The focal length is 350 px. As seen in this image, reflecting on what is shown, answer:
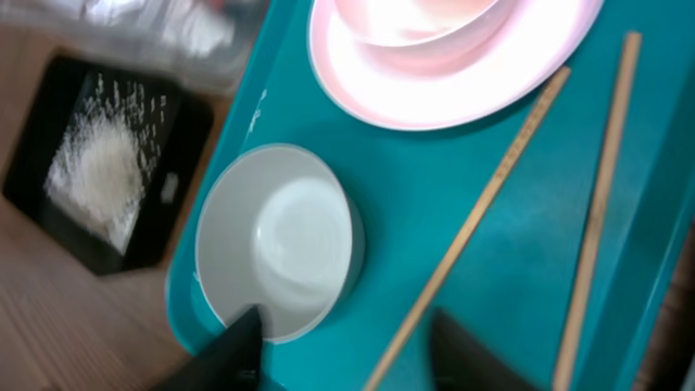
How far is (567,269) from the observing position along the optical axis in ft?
0.60

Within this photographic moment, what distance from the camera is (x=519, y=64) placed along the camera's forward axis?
20.0 cm

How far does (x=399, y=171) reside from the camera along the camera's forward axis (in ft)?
0.78

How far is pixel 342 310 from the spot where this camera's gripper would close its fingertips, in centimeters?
14.8

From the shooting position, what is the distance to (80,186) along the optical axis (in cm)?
40.6

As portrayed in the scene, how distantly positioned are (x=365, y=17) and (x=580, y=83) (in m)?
0.14

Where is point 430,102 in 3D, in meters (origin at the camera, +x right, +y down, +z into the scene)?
(0.054, -0.058, 0.222)

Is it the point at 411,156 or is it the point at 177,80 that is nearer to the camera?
the point at 411,156

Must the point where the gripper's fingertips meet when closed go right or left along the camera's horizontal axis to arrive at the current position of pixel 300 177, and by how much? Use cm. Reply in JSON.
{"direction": "left", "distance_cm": 3.1}

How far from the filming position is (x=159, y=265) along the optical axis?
1.085 ft

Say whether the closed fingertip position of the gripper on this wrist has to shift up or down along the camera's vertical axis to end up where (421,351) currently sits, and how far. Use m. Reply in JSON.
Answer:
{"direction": "down", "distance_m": 0.059}

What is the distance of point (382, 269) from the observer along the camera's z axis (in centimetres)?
22.9

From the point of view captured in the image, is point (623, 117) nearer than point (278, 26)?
Yes

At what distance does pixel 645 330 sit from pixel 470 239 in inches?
3.41

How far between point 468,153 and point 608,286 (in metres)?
0.10

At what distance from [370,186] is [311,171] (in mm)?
42

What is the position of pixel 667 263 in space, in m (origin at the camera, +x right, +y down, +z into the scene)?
(0.146, 0.031, 0.157)

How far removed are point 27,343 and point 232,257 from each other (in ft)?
1.15

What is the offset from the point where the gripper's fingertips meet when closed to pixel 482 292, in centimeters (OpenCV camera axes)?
(7.9, 2.1, 10.5)

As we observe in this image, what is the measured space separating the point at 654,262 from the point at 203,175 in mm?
322

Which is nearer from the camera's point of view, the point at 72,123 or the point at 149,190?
the point at 149,190

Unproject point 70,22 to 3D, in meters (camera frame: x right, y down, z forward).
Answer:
(-0.368, -0.230, 0.468)

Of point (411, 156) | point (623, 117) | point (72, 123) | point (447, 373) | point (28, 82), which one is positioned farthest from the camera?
point (28, 82)

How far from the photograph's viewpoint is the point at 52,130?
0.44m

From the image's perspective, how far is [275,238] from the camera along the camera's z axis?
265mm

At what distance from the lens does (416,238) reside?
0.731ft

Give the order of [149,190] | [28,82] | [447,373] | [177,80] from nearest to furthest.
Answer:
[447,373]
[149,190]
[177,80]
[28,82]
